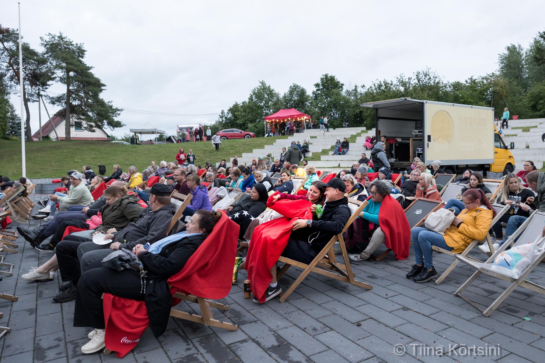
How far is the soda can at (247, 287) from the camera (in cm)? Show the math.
Opposite edges: (247, 279), (247, 298)
Actual span ≈ 20.3 cm
Apparent span = 298 - 279 = 19 px
Focal length ≈ 350 px
Depth = focal length × actual span / apparent span = 350 × 20.3 / 19 = 373.9 cm
